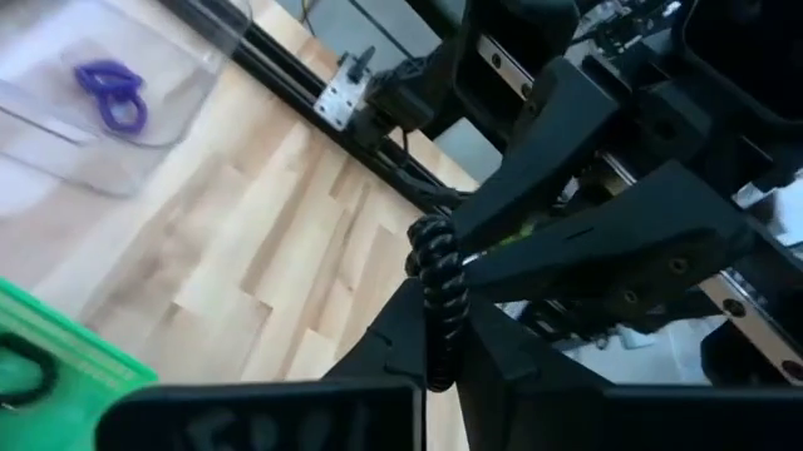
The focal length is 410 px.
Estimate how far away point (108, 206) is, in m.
0.37
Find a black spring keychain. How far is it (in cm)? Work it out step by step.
Position in the image: (437, 271)
Edges: (425, 216), (455, 380)
Size in pixels = √((455 - 425)² + (380 - 216)²) = 167 px
Physical size ≈ 3.7 cm
Distance = focal length · physical size / size in pixels = 410 · 3.7 / 167 = 9.1 cm
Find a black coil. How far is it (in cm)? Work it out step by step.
Position in the image: (438, 318)
Edges: (425, 216), (455, 380)
Size in pixels = √((455 - 425)² + (380 - 216)²) = 167 px
Physical size ≈ 3.7 cm
Distance = focal length · physical size / size in pixels = 410 · 3.7 / 167 = 9.1 cm
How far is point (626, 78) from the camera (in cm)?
13.0
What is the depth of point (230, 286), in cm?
41.2
